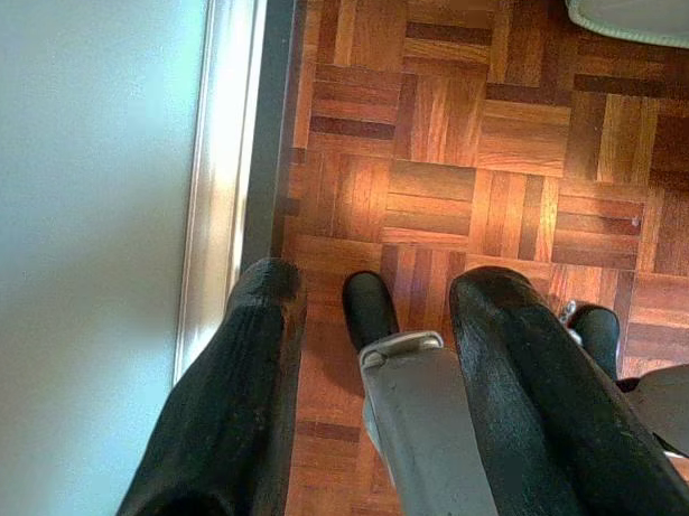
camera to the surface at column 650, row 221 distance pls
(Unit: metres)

I'd say 0.641 metres.

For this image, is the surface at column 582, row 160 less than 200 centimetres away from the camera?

Yes.

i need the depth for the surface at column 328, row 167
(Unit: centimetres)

About 64.5 centimetres.

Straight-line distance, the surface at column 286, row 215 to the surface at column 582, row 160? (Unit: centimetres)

Approximately 42.8 centimetres.

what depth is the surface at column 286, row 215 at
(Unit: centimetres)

Depth: 64.6 centimetres.

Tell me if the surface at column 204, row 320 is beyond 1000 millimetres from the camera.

No.

